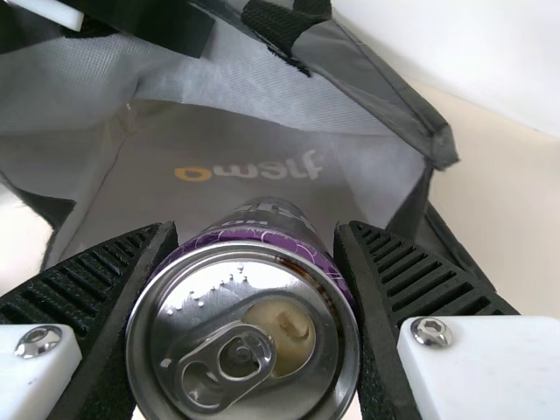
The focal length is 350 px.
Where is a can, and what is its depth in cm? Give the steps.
Location: (241, 332)
Edges: (134, 308), (351, 308)
Size in the image = 351 − 134 = 217 px
Actual size ≈ 5.0 cm
Distance from the camera = focal length × actual size ÷ size in the image = 350 × 5.0 ÷ 217 = 8.1 cm
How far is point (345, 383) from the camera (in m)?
0.08
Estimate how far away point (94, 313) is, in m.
0.08
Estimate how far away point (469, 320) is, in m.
0.07
